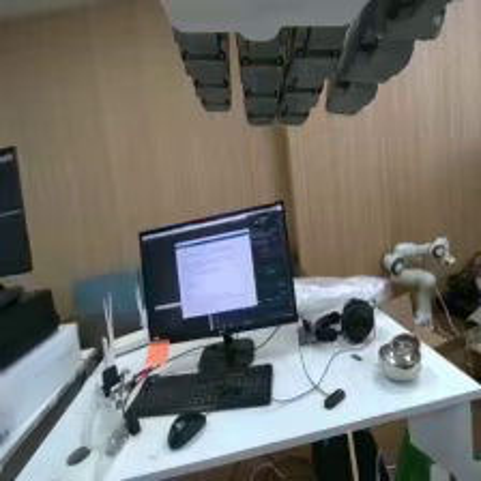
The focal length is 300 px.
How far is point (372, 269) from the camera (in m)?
2.609
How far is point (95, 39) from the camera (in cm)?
253.4
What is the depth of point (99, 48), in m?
2.543
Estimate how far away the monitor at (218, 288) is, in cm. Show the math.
Real size ≈ 53.0 cm
Edges: (144, 297), (291, 280)
Size in the image = √((291 - 144)² + (297 - 280)²) = 148 px
Depth = focal length · real size / size in the image = 300 · 53.0 / 148 = 107.4 cm
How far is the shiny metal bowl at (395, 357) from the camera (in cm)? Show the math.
Real size ≈ 10.5 cm
Edges: (379, 357), (419, 357)
Size in the image = 419 - 379 = 40 px
Depth = focal length · real size / size in the image = 300 · 10.5 / 40 = 78.8 cm
